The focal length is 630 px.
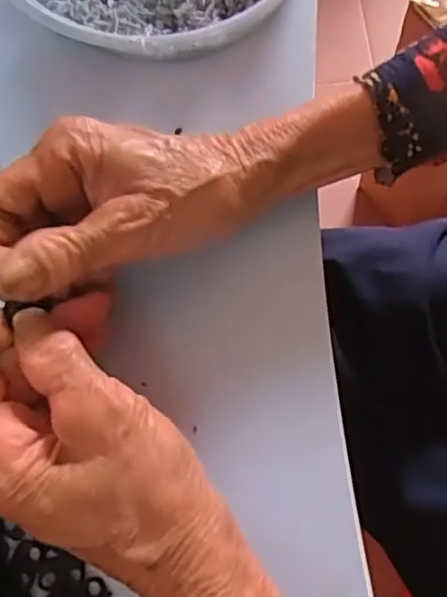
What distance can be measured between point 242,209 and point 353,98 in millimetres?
70

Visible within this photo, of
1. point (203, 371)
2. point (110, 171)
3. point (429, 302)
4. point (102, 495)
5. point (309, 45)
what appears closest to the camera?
point (102, 495)

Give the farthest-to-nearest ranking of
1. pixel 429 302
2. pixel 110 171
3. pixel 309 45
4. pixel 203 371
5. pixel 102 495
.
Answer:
pixel 429 302
pixel 309 45
pixel 203 371
pixel 110 171
pixel 102 495

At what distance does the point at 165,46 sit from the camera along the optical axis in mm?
307

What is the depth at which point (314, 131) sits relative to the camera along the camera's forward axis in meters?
0.270

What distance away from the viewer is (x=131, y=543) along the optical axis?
226mm

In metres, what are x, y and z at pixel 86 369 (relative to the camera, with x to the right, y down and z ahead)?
(-0.048, 0.024, 0.241)

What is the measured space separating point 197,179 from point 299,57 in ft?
0.448

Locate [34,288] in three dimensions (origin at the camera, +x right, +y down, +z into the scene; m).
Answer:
(-0.065, -0.005, 0.233)

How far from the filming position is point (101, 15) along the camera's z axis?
338 millimetres

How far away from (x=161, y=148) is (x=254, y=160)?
39 mm

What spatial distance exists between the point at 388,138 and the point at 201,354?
0.438 feet

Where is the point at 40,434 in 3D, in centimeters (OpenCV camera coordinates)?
(-6.4, 4.6, 24.0)

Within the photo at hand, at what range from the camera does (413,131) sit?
283 mm

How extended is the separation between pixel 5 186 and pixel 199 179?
2.95 inches

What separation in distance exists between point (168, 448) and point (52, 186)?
112mm

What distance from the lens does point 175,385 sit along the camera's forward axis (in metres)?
0.299

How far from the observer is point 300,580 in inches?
10.82

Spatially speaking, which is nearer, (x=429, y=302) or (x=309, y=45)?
(x=309, y=45)

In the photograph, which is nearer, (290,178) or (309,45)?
(290,178)

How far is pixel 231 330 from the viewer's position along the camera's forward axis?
30.8 centimetres

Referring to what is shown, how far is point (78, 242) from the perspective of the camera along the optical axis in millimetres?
241
